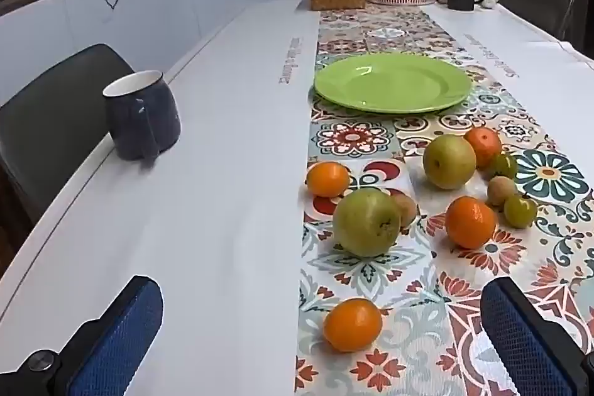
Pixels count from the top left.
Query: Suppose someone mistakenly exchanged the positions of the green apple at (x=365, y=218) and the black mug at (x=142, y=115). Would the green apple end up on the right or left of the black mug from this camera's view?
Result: left
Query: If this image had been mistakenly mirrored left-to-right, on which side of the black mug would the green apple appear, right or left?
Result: left
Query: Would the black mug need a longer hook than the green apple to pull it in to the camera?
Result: yes
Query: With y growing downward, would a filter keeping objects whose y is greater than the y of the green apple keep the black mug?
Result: no
